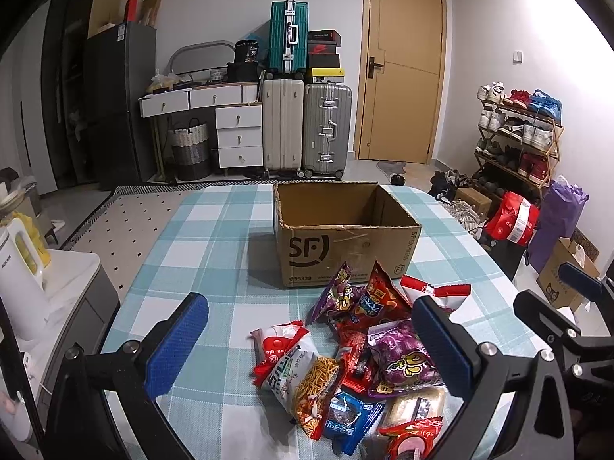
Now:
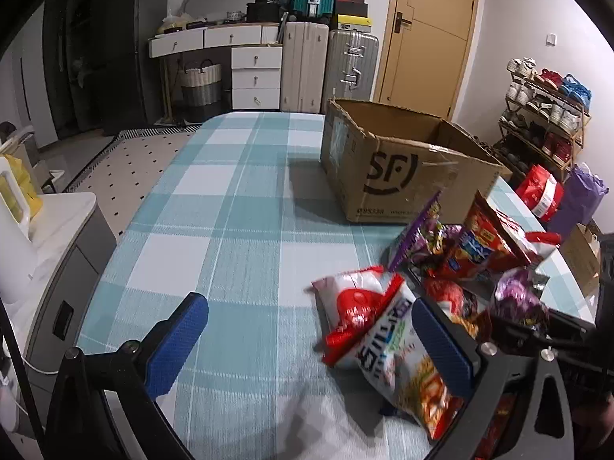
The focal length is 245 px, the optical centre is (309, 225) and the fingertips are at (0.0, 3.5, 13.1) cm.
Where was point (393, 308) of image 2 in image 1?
[290, 350]
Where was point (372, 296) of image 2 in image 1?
[287, 342]
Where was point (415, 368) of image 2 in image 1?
[295, 388]
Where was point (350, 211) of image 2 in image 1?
[284, 279]
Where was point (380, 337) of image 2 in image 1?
[279, 368]
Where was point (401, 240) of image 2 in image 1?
[319, 300]
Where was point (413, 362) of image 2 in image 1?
[294, 384]
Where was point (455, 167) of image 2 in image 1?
[366, 238]
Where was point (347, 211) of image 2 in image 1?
[283, 279]
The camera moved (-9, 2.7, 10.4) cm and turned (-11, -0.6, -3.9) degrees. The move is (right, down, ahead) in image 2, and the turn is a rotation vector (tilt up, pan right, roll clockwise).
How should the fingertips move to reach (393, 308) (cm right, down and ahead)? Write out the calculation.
In image 1: (290, 350)
Lens distortion: too large to triangulate
Depth by eye ≈ 16.9 cm
Right of the camera ≈ 6.3 cm
Down from the camera ≈ 6.2 cm
Offset = (right, down, depth) − fingertips = (6.3, 6.2, 16.9) − (0.0, 3.5, 13.1) = (6.3, 2.7, 3.8) cm
Would the fingertips close on that exact spot? no
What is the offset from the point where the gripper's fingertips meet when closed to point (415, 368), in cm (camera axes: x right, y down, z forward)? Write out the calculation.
In image 1: (295, 388)
Lens distortion: too large to triangulate
Depth by eye ≈ 12.8 cm
Right of the camera ≈ 6.9 cm
Down from the camera ≈ 9.3 cm
Offset = (right, down, depth) − fingertips = (6.9, 9.3, 12.8) − (0.0, 3.5, 13.1) = (6.9, 5.8, -0.3) cm
Would the fingertips close on that exact spot? no
